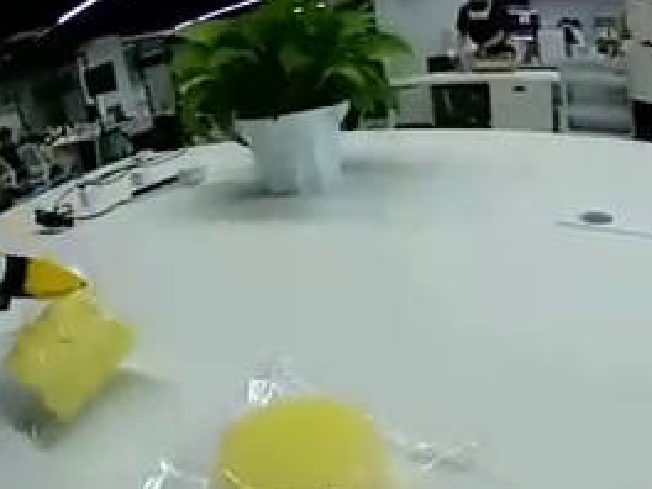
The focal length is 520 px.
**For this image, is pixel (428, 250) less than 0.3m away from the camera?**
no

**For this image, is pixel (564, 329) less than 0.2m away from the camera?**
no

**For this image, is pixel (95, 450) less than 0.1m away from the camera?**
no

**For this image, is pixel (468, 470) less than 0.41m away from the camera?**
yes

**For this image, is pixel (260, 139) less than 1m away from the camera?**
yes

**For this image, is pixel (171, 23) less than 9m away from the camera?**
yes

